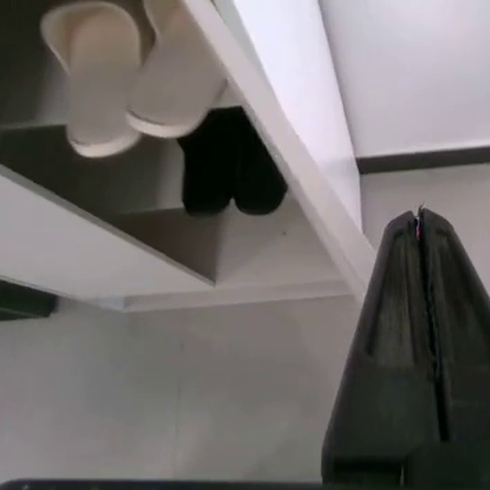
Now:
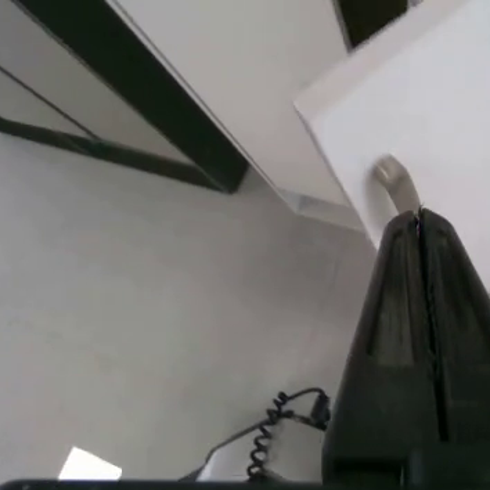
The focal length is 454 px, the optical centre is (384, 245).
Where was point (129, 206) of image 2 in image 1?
out of view
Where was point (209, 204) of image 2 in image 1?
[26, 334]
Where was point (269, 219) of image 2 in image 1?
[97, 327]
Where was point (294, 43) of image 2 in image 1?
out of view
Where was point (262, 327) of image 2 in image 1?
[124, 438]
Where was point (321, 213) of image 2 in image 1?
[149, 303]
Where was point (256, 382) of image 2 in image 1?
out of view
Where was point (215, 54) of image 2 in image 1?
out of view
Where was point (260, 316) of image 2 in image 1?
[119, 427]
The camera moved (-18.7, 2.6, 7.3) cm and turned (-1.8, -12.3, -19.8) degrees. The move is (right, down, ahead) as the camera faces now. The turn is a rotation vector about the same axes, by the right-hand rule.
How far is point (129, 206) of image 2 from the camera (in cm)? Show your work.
Same point in image 1: out of view, so can't triangulate
Estimated depth ≈ 126.4 cm
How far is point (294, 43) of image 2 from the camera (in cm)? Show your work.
Same point in image 1: out of view, so can't triangulate
Estimated depth ≈ 50.6 cm
